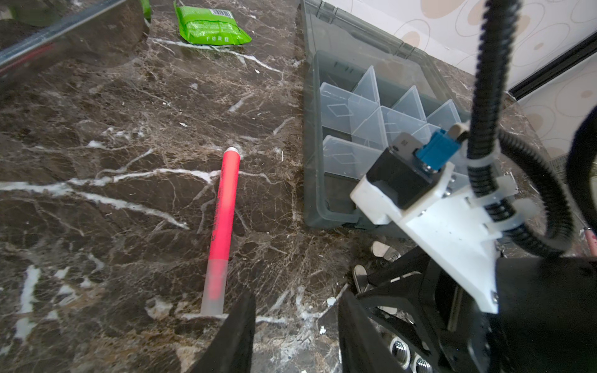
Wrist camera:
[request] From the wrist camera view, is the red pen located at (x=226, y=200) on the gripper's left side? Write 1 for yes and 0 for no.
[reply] 1
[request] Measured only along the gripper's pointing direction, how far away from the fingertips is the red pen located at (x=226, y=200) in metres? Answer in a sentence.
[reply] Ignoring sideways offset, the red pen located at (x=226, y=200) is ahead of the fingertips along the gripper's axis by 0.097 metres.
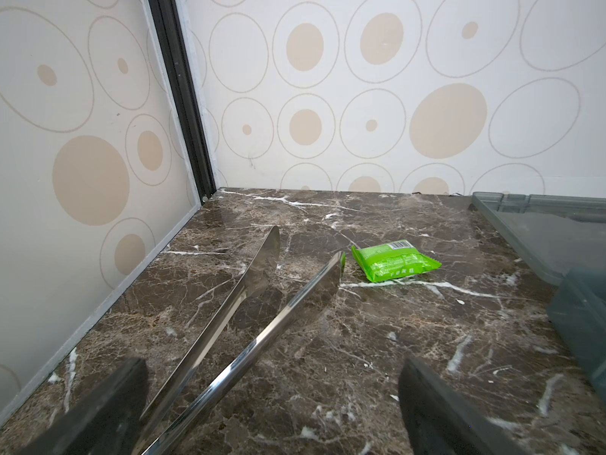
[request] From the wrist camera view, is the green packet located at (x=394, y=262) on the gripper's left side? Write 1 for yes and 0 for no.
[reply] 0
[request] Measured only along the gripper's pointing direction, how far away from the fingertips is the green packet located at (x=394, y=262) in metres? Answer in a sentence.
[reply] Ignoring sideways offset, the green packet located at (x=394, y=262) is ahead of the fingertips along the gripper's axis by 0.167 metres.
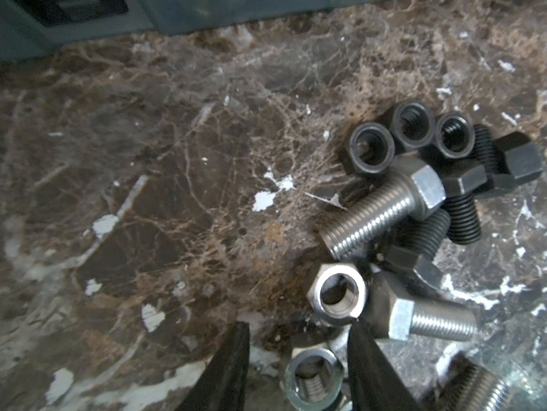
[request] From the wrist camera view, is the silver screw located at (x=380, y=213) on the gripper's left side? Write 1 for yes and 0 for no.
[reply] 0
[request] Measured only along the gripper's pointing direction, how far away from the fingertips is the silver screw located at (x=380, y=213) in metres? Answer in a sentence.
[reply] Ignoring sideways offset, the silver screw located at (x=380, y=213) is ahead of the fingertips along the gripper's axis by 0.019 metres.
